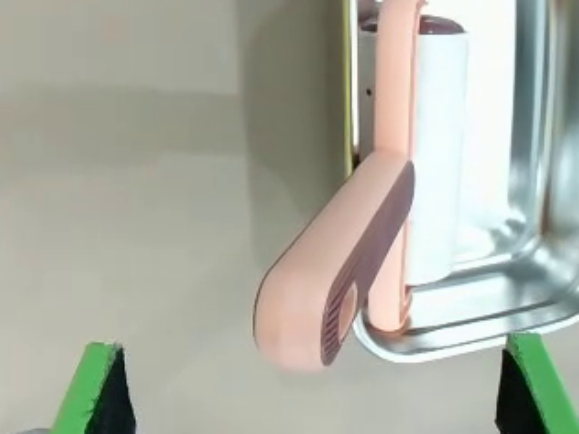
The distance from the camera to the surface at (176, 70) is 25.7 cm.
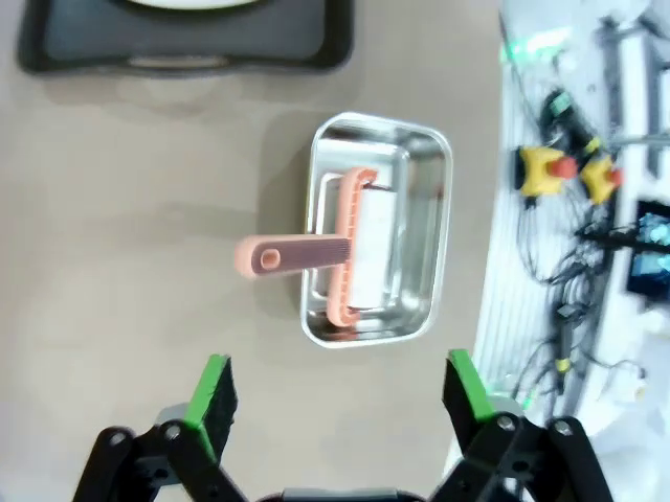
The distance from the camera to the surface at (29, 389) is 25.8 cm.
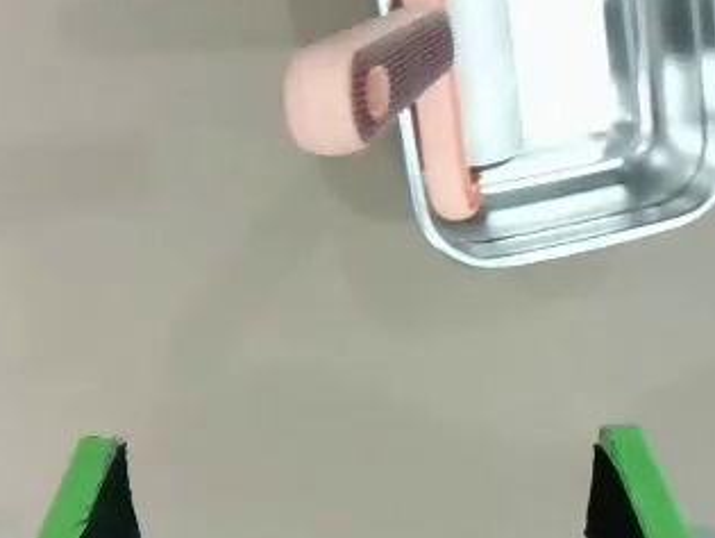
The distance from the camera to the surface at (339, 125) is 16.6 cm.
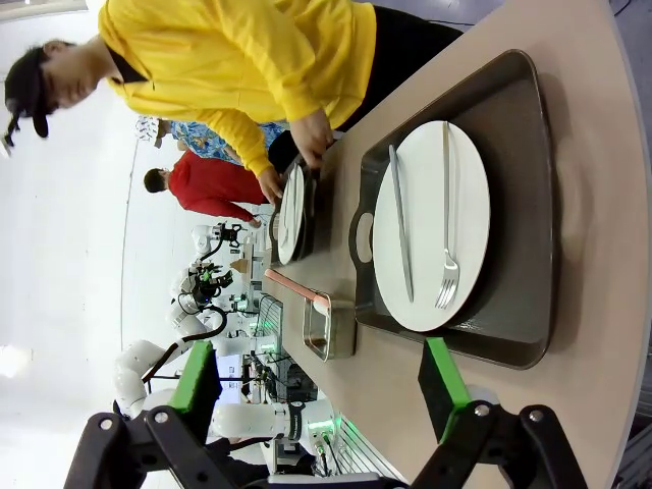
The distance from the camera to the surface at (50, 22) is 322.7 cm.
